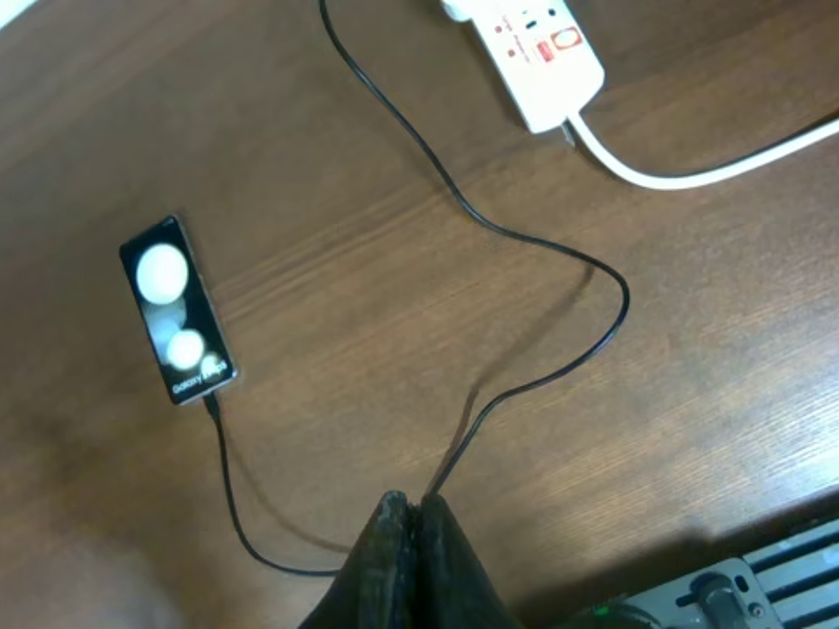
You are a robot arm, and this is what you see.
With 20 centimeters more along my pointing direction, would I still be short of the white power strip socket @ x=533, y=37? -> Yes.
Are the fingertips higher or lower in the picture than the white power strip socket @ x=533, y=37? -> The fingertips are lower in the picture.
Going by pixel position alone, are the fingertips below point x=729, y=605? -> No.
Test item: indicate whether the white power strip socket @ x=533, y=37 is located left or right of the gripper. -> Relative to my fingers, the white power strip socket @ x=533, y=37 is on my right.
